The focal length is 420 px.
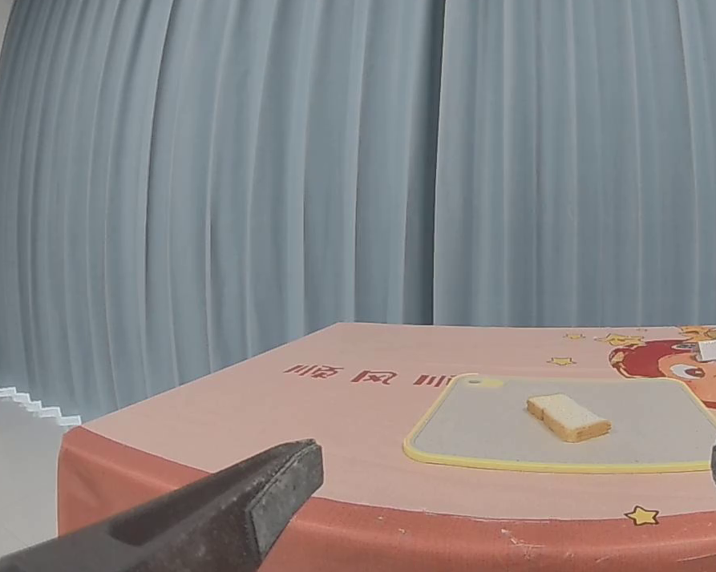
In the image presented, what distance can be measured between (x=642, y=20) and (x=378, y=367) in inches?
53.46

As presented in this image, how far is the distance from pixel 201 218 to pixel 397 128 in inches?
32.95

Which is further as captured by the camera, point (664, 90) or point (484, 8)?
point (484, 8)

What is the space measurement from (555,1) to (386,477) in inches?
57.12

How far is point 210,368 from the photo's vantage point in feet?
5.470

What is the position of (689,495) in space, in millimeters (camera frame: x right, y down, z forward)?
(190, 138, 190)

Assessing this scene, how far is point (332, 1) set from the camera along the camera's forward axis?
1.375 metres

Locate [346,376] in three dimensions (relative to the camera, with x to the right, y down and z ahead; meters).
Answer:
(-0.016, 0.110, 0.528)

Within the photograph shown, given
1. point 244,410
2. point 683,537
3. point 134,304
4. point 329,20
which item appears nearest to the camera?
point 683,537

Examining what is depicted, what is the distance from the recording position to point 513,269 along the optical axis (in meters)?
1.209

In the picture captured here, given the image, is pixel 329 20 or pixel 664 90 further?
pixel 329 20

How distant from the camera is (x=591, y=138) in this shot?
1.080 meters

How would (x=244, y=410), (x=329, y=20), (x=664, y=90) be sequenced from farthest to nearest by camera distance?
1. (x=329, y=20)
2. (x=664, y=90)
3. (x=244, y=410)

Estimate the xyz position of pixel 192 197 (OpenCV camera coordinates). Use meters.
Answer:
(-0.659, -0.328, 1.654)

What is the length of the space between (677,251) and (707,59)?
0.667 m

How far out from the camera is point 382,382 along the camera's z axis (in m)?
0.494

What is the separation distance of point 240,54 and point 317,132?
50.6 centimetres

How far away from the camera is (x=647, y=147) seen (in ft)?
3.331

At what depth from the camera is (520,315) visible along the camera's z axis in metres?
1.230

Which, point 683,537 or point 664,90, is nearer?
point 683,537

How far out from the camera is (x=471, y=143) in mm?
1238

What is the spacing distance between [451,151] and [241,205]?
0.793 meters

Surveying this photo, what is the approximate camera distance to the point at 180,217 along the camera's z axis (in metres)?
1.685
